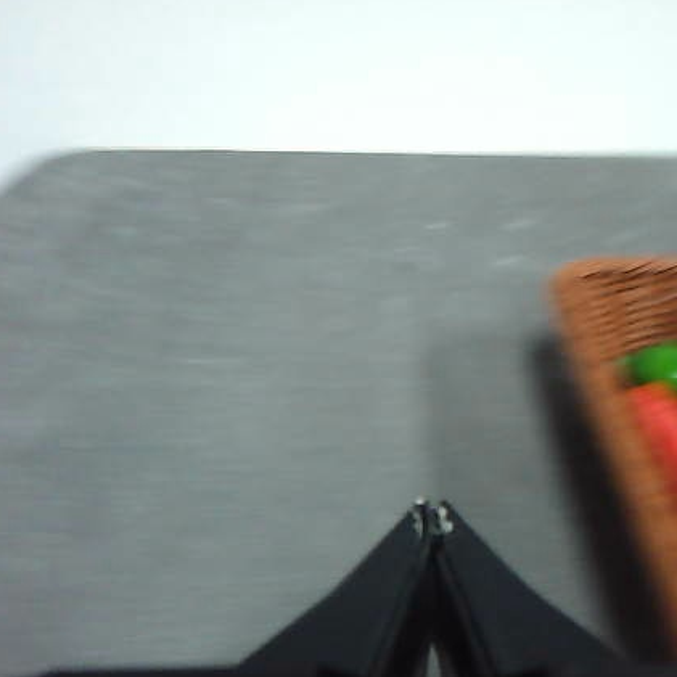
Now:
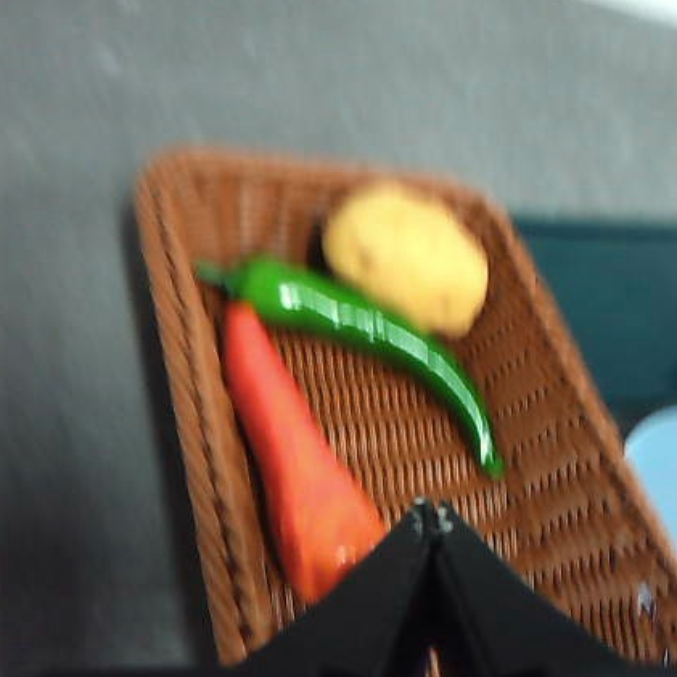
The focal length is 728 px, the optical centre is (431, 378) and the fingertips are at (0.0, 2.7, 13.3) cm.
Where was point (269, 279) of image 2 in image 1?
[676, 351]
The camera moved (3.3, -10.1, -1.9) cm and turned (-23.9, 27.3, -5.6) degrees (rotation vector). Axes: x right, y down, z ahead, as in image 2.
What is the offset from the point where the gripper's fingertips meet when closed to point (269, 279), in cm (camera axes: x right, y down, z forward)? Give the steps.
Match in image 1: (676, 351)
Lens distortion: small
Without the rotation = (676, 351) rotated by (23.9, -27.3, 5.6) degrees = (339, 35)
Parallax in y = 35 - 279 = -244 px
Pixels from centre = 35 - 378 = -343 px
Depth = (focal length * move down - pixels from centre * move ahead) / parallax = (728 * (-10.1) - (-343) * (-1.9)) / (-244) = (-7352.8 - 651.7) / (-244) = -8004.5 / (-244) = 32.8 cm
Right of the camera = (x - centre x) * depth / focal length = (269 - 431) * 32.8 / 728 = -7.3 cm
Down from the camera = (y - centre y) * depth / focal length = (279 - 378) * 32.8 / 728 = -4.5 cm
Offset = (right, down, depth) - fingertips = (-7.3, -4.5, 32.8) - (0.0, 2.7, 13.3) = (-7.3, -7.2, 19.5) cm
Between the fingers? no
